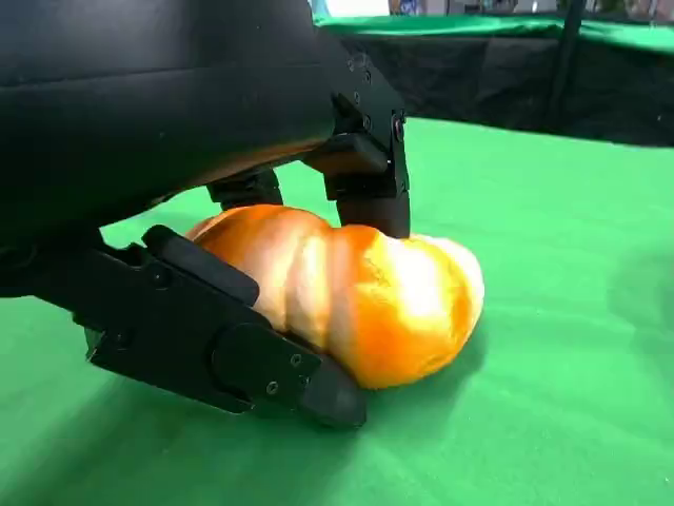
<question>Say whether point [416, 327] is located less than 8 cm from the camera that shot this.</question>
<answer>no</answer>
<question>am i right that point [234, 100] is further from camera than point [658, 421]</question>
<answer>no</answer>
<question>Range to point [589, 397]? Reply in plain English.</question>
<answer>The range from the camera to point [589, 397] is 13 cm.</answer>
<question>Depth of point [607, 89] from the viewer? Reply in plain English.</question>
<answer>From the look of it, point [607, 89] is 69 cm from the camera.</answer>
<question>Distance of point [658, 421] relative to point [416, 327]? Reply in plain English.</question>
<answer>A string stretched from point [416, 327] to point [658, 421] would measure 8 cm.</answer>
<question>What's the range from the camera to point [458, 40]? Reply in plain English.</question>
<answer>The distance between the lens and point [458, 40] is 72 cm.</answer>
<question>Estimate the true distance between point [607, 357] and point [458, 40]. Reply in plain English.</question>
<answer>The straight-line distance between point [607, 357] and point [458, 40] is 71 cm.</answer>
